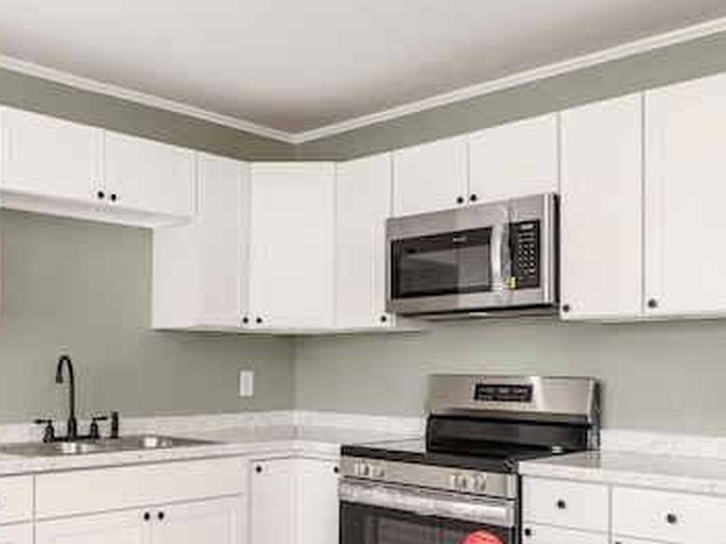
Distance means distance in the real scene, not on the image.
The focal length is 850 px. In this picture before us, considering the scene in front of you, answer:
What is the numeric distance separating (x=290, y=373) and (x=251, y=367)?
30 centimetres

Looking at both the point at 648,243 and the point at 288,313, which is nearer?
the point at 648,243

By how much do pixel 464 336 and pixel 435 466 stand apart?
91 cm

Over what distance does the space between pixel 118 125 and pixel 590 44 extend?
2.00m

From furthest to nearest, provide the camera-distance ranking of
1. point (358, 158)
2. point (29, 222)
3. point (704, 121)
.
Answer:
1. point (358, 158)
2. point (29, 222)
3. point (704, 121)

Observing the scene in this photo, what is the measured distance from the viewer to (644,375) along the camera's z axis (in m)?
3.23

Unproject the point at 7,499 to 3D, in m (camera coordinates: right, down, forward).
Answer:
(-1.15, 0.73, 2.62)

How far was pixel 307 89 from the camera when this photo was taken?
3.91 metres

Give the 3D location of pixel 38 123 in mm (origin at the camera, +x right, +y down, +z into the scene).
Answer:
(-1211, -551, 3164)

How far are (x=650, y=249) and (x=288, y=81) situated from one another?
5.62 ft

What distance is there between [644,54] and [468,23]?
0.72 m

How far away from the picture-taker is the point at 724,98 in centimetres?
283

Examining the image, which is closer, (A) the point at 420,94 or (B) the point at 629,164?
(B) the point at 629,164

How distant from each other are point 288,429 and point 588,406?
1.60 m

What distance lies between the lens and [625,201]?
3.03 m

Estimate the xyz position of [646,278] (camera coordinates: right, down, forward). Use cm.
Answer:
(95, 3, 296)

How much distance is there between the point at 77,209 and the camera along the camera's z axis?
137 inches

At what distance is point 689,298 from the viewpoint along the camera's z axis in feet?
9.36

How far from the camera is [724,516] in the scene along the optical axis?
244 centimetres

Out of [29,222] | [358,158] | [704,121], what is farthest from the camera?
[358,158]

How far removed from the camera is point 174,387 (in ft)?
12.8

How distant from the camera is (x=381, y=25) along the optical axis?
3.22 meters

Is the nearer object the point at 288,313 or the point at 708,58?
the point at 708,58
